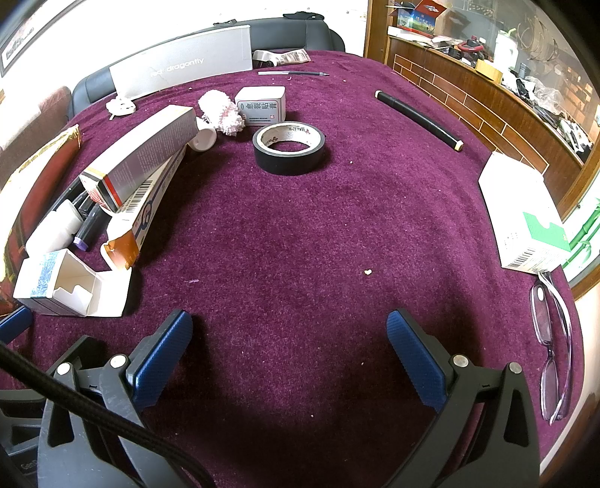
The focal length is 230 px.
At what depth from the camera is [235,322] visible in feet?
0.360

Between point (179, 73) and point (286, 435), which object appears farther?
point (179, 73)

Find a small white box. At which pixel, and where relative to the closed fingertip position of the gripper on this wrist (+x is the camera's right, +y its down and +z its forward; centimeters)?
(261, 105), offset (-2.8, -17.5, 6.7)

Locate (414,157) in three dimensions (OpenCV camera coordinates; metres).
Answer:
(0.119, -0.085, 0.185)

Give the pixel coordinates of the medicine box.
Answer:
(56, 285)

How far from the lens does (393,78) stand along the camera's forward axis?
323 mm

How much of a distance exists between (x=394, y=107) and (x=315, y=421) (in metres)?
0.341

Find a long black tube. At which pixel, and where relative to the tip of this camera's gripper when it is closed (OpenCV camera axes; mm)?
(418,120), offset (163, -196, 97)

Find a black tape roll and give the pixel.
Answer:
(289, 148)

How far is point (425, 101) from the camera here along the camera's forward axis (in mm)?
266

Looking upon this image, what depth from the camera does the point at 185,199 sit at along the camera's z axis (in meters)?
0.157

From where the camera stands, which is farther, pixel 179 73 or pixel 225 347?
pixel 179 73

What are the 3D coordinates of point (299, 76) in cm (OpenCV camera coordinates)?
(1.8, -29.0, 31.6)

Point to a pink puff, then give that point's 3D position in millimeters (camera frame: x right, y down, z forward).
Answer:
(221,113), at (-59, -118, 174)

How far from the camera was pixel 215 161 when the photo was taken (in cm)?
18.1

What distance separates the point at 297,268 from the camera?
126mm

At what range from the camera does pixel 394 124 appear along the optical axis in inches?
8.77

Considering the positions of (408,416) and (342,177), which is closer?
(408,416)

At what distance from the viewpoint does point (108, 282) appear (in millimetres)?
119

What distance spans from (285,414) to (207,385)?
0.039 meters

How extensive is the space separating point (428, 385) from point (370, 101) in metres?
0.326

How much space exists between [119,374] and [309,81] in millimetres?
405
